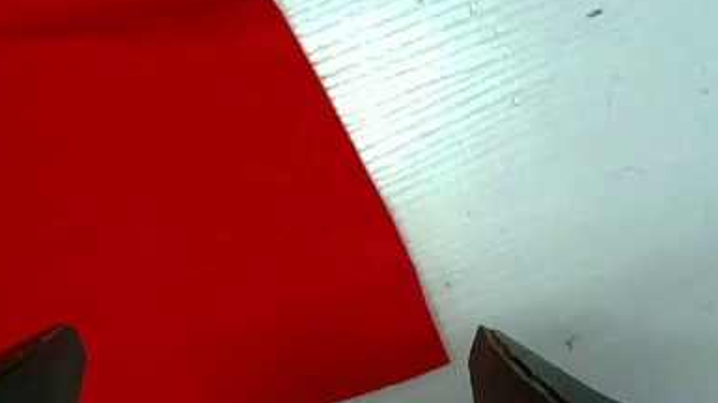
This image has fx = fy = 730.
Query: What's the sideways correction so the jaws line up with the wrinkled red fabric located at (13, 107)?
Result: 0.091m left
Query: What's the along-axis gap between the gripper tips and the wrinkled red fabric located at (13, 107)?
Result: 0.111m
